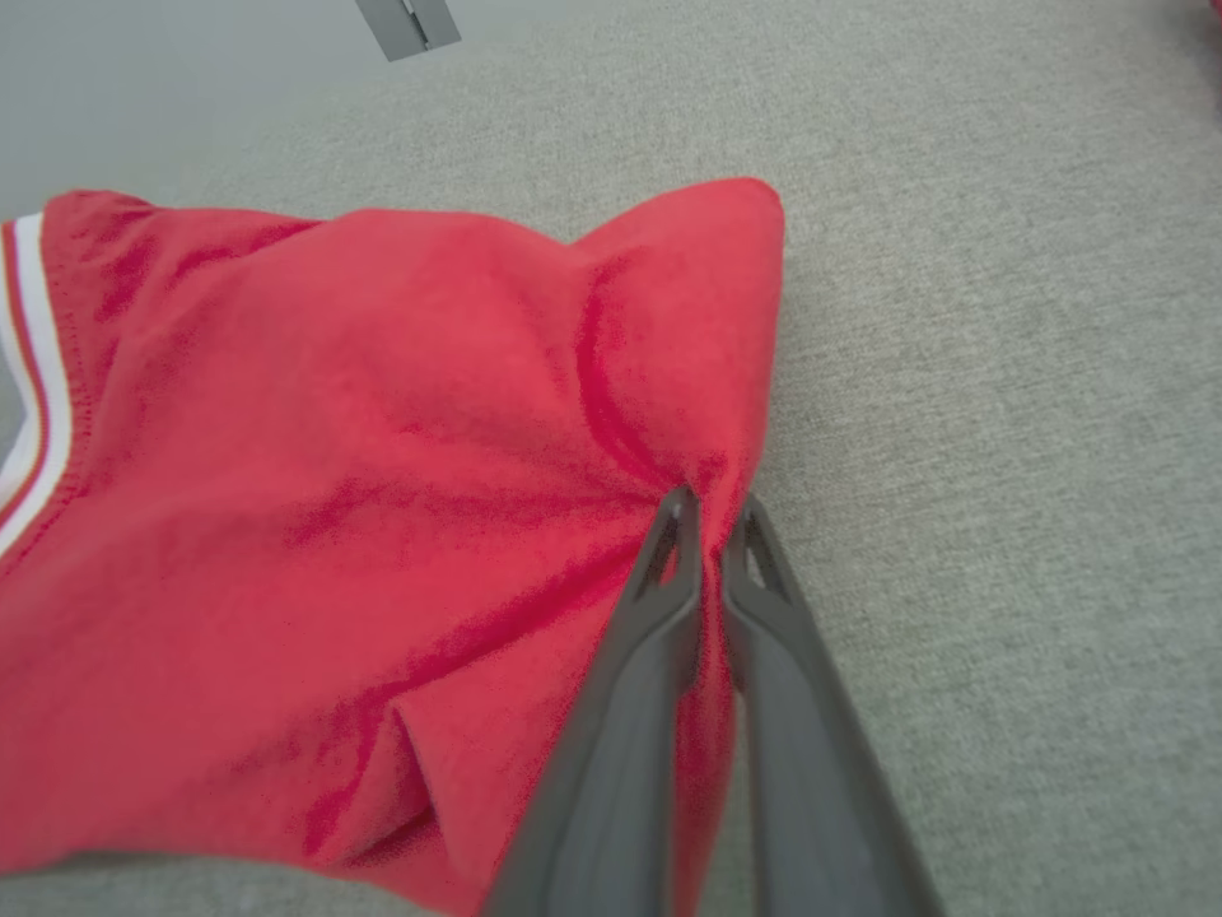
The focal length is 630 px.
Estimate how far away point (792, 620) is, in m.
0.076
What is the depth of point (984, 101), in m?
0.190
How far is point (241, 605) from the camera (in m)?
0.120
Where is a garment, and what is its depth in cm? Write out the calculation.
Location: (321, 484)
Edges: (300, 867), (342, 217)
Apparent size = √((342 - 300)² + (867 - 217)²) = 651 px
Real size ≈ 13.3 cm
Depth = focal length · real size / apparent size = 630 · 13.3 / 651 = 12.9 cm
